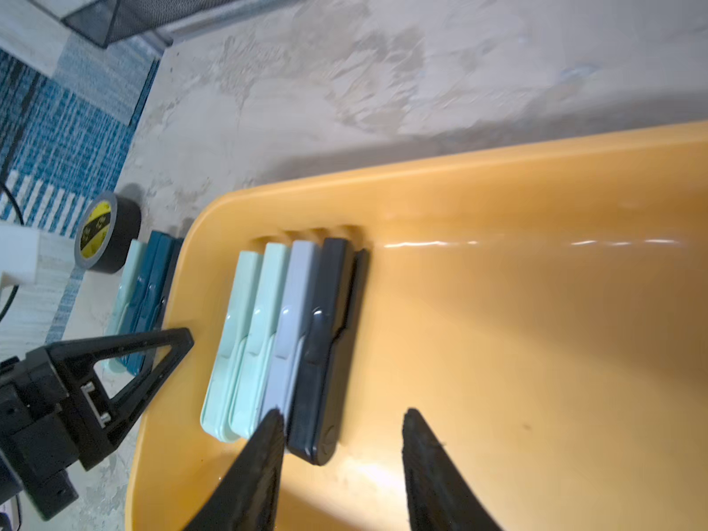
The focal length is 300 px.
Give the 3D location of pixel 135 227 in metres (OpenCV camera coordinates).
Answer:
(-0.307, -0.050, 0.405)

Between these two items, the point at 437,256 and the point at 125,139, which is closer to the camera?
the point at 437,256

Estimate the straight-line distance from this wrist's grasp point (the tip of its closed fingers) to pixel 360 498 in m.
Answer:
0.143

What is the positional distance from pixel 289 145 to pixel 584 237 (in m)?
0.265

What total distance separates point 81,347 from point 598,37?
386 mm

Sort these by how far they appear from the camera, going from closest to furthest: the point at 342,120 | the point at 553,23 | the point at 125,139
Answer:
the point at 553,23 < the point at 342,120 < the point at 125,139

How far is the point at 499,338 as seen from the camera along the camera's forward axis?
0.187 m

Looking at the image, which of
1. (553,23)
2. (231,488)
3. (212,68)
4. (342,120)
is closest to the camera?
(231,488)

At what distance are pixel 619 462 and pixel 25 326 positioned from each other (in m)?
0.725

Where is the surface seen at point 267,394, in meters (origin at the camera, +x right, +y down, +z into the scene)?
(-0.065, 0.090, 0.220)

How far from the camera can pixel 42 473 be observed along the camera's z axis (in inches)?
5.81

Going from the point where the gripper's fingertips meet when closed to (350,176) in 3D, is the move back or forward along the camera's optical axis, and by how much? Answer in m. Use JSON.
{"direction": "forward", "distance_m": 0.083}

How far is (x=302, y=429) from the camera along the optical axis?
198 millimetres

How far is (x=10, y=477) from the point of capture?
14.8cm

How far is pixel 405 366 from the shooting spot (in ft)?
0.680

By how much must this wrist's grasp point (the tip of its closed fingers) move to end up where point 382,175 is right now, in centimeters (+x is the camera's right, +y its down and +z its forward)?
(1.9, -9.7, 7.3)

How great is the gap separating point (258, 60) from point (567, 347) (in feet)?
1.403

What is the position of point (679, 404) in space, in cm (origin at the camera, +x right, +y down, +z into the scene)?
(15.8, 6.3, 15.0)

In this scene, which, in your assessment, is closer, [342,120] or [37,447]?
[37,447]

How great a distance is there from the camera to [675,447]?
0.484 feet

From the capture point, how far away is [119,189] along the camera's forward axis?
46.9 centimetres

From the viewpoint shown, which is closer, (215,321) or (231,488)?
(231,488)

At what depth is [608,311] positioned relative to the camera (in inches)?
6.65

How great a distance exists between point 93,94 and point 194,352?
52.3 cm

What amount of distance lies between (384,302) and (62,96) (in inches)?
24.05

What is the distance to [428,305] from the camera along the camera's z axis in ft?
0.685

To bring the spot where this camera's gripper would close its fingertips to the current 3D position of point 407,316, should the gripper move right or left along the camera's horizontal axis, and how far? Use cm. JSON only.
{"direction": "right", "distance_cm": 4.0}
